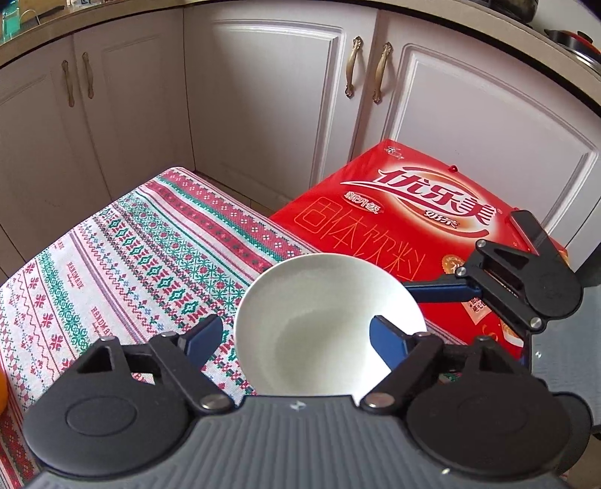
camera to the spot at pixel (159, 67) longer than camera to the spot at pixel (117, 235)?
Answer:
yes
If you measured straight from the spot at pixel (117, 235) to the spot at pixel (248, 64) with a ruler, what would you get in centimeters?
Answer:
61.9 centimetres
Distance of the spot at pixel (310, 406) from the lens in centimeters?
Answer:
5.5 centimetres
